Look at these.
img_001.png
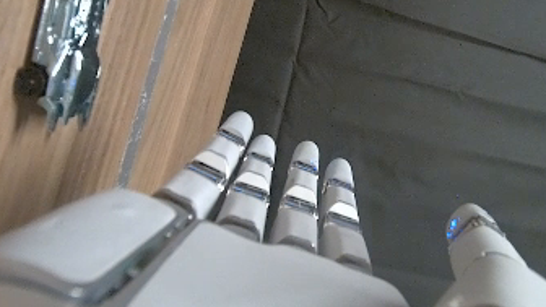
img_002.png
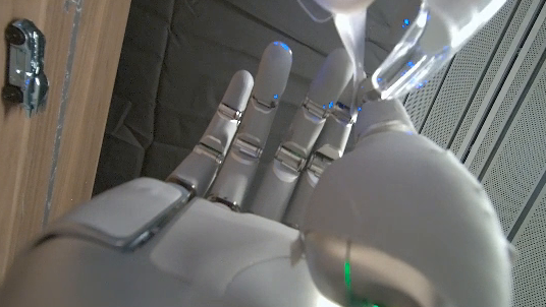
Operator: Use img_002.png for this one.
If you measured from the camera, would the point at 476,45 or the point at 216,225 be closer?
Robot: The point at 216,225
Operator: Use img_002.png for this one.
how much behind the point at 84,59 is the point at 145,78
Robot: Roughly 24.9 cm
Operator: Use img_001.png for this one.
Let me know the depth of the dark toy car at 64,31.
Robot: Roughly 17.2 cm
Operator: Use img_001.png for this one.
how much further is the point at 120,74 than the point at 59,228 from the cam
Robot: Roughly 18.2 cm
